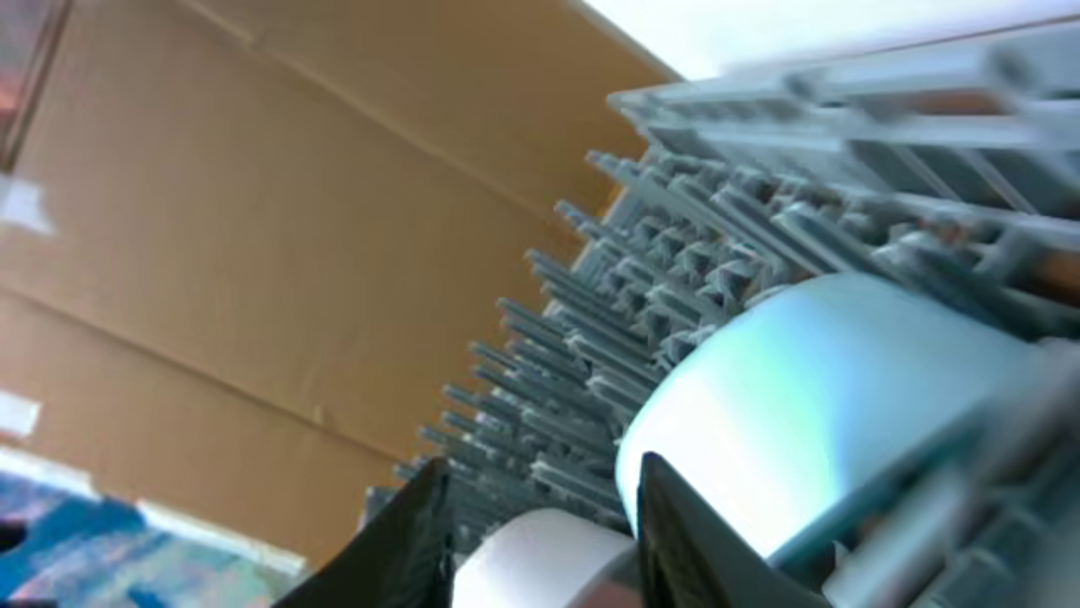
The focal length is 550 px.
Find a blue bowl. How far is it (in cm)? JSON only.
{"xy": [810, 424], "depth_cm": 11.1}
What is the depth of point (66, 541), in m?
0.733
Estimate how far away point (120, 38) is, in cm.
56.5
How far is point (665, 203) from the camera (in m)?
0.474
